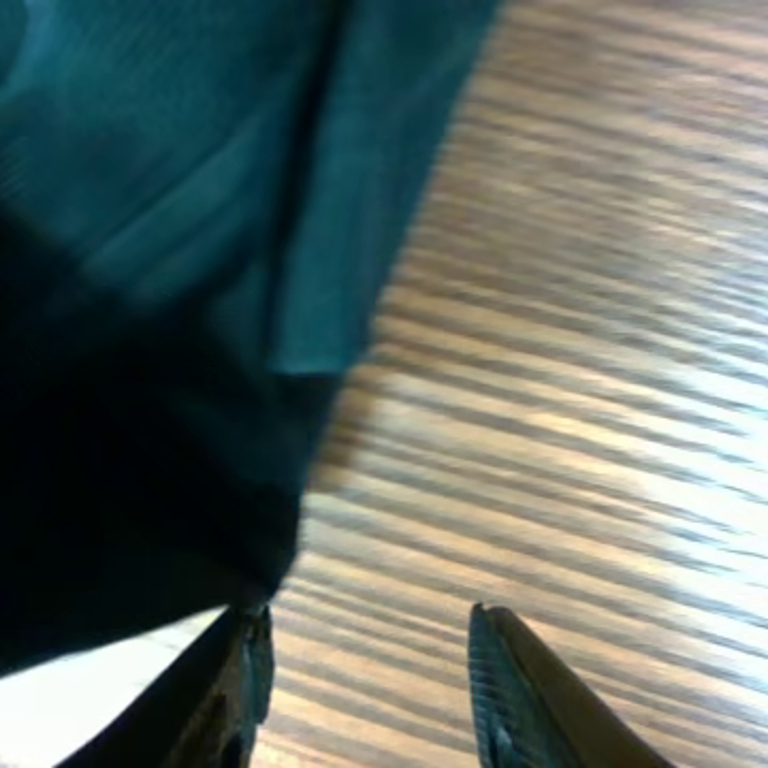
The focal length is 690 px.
* **the fabric at [56, 203] side relative to gripper (left/right):** left
* **approach-axis distance from fingertips to the fabric at [56, 203] (centimeters):** 3.9
* **TCP vertical move in camera frame for the fabric at [56, 203]:** up
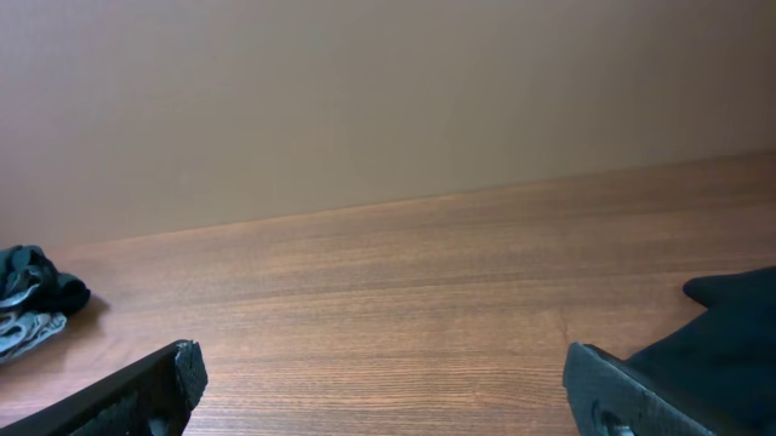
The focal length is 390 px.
* **the fabric at [712, 361] side relative to gripper (left/right):** right
* **approach-axis distance from fingertips to the fabric at [712, 361] (centimeters):** 12.0
* **TCP vertical move in camera frame for the fabric at [712, 361]:** down
